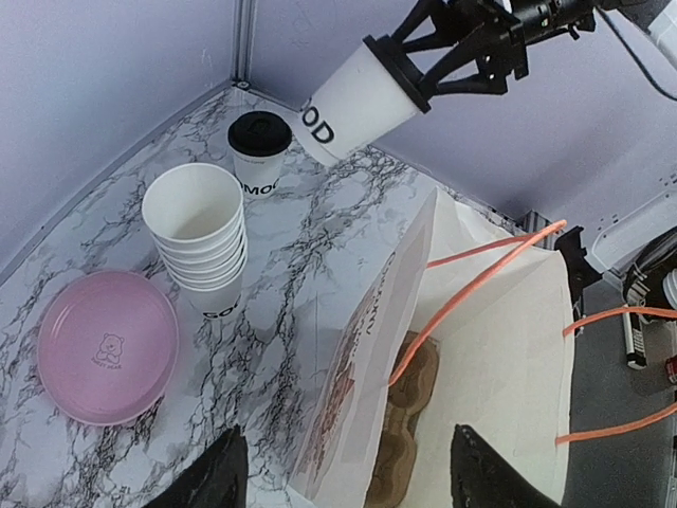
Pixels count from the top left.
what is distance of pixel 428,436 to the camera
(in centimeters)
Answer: 32.8 centimeters
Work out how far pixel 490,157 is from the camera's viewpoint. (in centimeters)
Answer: 64.4 centimeters
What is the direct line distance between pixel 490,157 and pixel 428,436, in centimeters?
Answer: 53.5 centimeters
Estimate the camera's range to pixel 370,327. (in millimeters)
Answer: 249 millimeters
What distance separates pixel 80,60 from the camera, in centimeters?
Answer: 36.4 centimeters
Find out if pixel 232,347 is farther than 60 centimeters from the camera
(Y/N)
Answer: N
